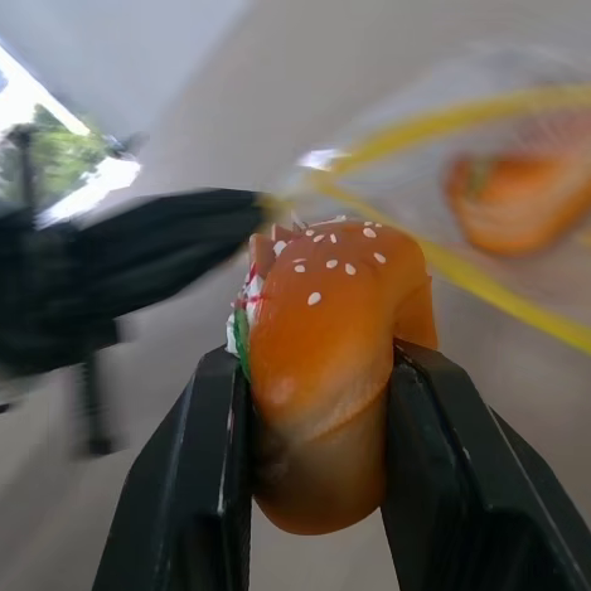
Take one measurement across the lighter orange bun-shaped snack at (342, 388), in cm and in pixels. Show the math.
Actual size: about 5.0 cm
Endpoints: (326, 223), (356, 522)
Apparent size = sqrt((356 - 326)^2 + (522 - 223)^2) = 301 px
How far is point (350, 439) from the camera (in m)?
0.07
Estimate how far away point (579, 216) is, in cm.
19.1
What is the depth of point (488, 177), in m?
0.23
